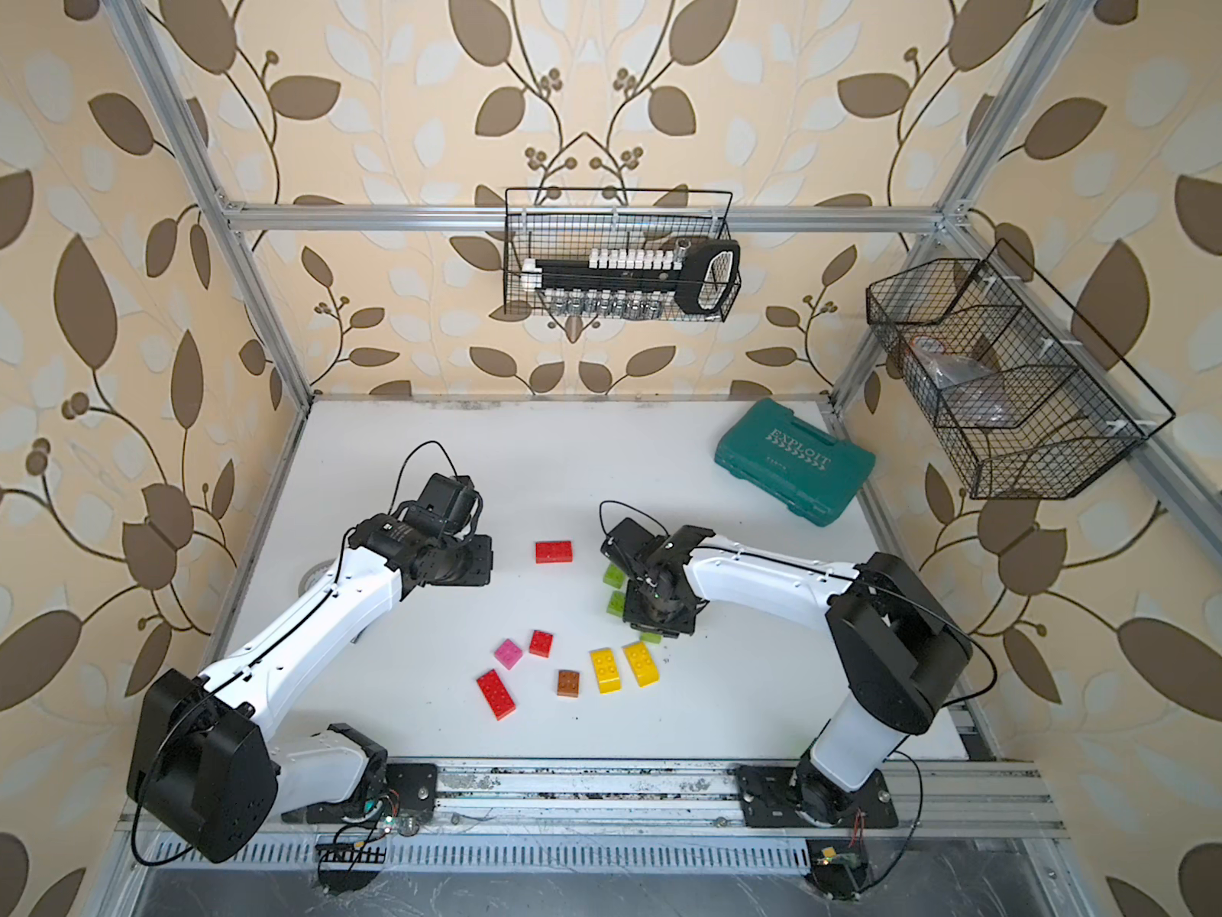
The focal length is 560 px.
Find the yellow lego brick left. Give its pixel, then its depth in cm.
(609, 681), 84.5 cm
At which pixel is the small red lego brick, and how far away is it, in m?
(541, 643), 0.874 m
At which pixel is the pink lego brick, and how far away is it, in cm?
(509, 652), 86.7 cm
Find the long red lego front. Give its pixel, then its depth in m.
(489, 684), 0.835 m
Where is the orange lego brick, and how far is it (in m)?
(567, 682), 0.837 m
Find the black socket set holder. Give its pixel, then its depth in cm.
(698, 277), 85.1 cm
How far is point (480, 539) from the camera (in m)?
0.739
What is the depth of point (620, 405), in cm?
122.7
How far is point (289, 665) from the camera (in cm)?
44.9
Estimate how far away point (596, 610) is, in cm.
92.0
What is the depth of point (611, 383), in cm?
124.2
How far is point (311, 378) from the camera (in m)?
1.237
